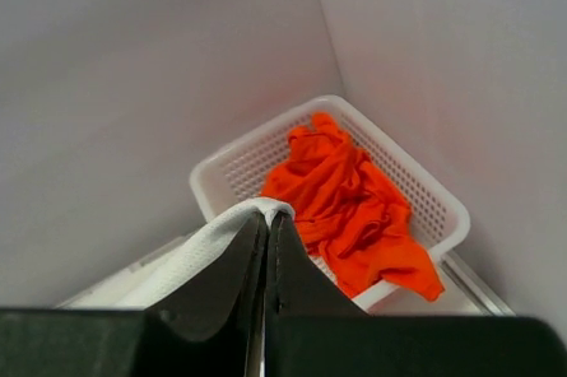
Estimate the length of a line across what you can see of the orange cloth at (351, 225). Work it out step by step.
Actual size: about 13.7 cm
Opposite edges: (318, 254), (395, 187)
Size in pixels = sqrt((395 - 318)^2 + (254 - 187)^2) = 102 px
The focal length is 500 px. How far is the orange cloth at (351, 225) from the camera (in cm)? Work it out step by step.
Distance = focal length * actual size / size in pixels = 500 * 13.7 / 102 = 67.2 cm
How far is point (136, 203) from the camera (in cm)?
75.5
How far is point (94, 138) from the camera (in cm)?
66.5
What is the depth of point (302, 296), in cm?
8.5
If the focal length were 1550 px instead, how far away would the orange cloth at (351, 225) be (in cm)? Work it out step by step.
Distance = focal length * actual size / size in pixels = 1550 * 13.7 / 102 = 208.2 cm
